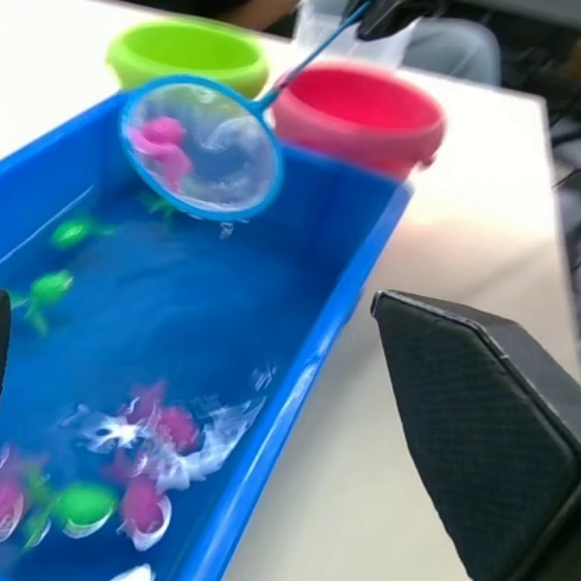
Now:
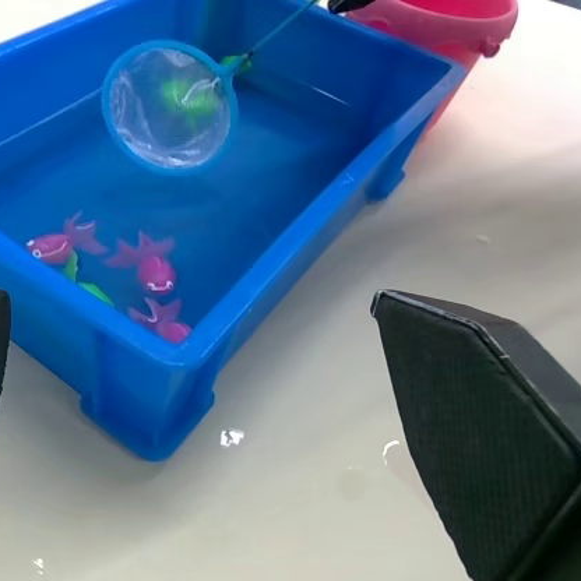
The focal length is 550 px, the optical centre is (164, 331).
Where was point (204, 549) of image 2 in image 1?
out of view
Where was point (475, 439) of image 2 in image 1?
on the gripper
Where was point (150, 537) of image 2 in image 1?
out of view
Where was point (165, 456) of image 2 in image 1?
out of view
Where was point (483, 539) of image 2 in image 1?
on the gripper
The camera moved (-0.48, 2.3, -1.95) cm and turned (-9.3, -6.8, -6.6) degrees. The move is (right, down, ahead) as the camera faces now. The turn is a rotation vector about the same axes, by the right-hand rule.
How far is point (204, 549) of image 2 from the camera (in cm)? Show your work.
Match in image 1: out of view, so can't triangulate
Depth ≈ 20.9 cm
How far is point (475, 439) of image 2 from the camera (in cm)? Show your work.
Match in image 1: it moves with the camera, so can't triangulate
Depth ≈ 7.1 cm
